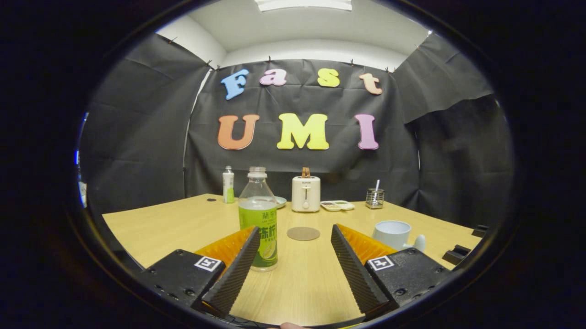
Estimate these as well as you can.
Q1. So how far away from us is point <369, 162> in this picture? Answer in a sentence.
A1. It's about 90.4 cm away.

Q2. I wonder if point <262, 181> is further away from the camera than point <328, 125>. (yes/no)
A2. No

Q3. Is point <247, 189> at a shallower depth than point <355, 262>? (yes/no)
A3. No

Q4. What distance is point <274, 203> from the camera at? Tell me briefly.
A4. Roughly 20.1 cm.

